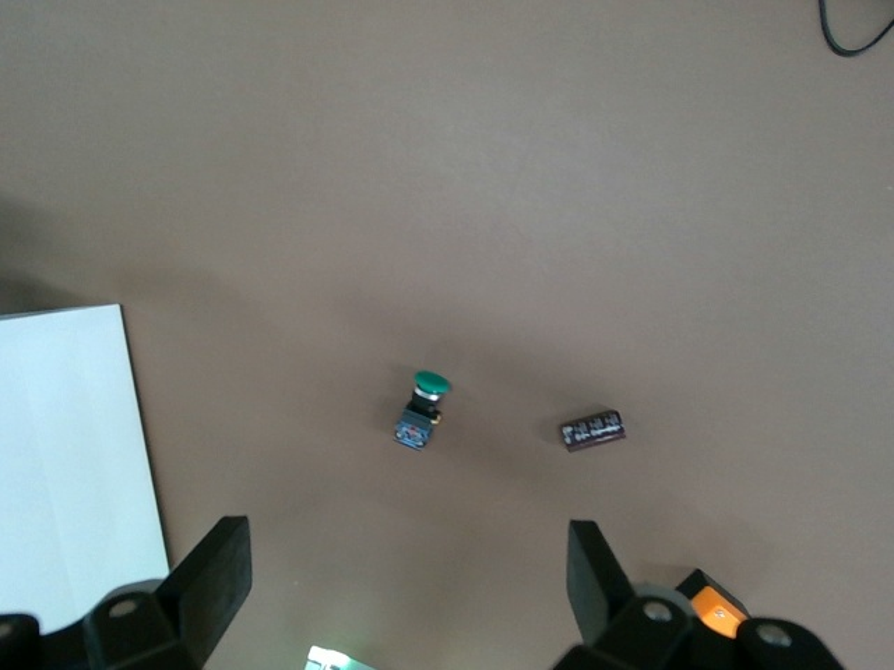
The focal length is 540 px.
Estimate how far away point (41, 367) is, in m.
0.504
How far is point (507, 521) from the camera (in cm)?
61.2
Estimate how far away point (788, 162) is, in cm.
51.1
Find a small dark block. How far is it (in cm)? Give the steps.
Pixel: (597, 429)
Opposite edges: (563, 438), (622, 422)
Span in the image = √((622 − 563)² + (438 − 422)²) = 61 px
True span ≈ 6.3 cm
Depth = focal length × true span ÷ span in the image = 540 × 6.3 ÷ 61 = 55.8 cm
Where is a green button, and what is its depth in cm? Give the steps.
Pixel: (429, 383)
Opposite edges: (415, 375), (448, 391)
Span in the image = √((448 − 415)² + (391 − 375)²) = 37 px
True span ≈ 3.8 cm
Depth = focal length × true span ÷ span in the image = 540 × 3.8 ÷ 37 = 55.5 cm
